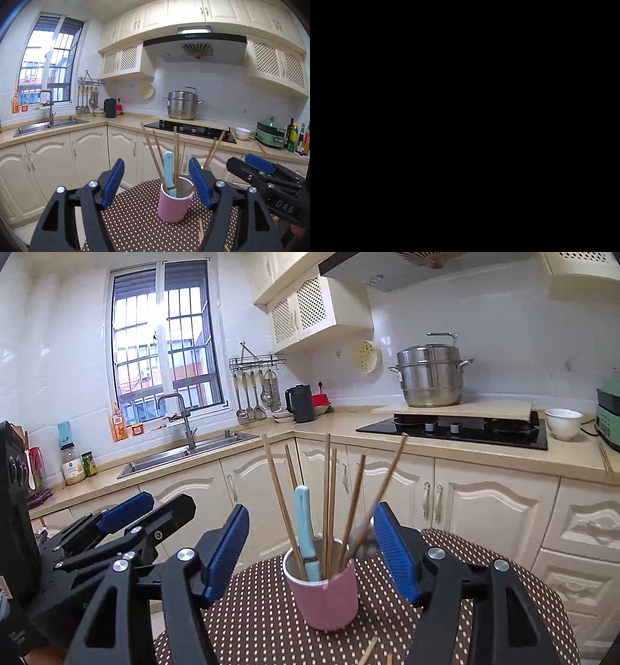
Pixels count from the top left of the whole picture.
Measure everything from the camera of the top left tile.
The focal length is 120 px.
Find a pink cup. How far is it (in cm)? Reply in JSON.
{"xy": [173, 207], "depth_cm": 22.8}
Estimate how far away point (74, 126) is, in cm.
84.3
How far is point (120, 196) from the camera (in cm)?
33.6
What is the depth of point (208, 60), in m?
1.074
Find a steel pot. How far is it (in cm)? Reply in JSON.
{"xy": [182, 105], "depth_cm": 98.0}
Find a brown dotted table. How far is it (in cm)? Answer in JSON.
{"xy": [132, 223], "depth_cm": 23.7}
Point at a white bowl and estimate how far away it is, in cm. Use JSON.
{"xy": [242, 133], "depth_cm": 73.1}
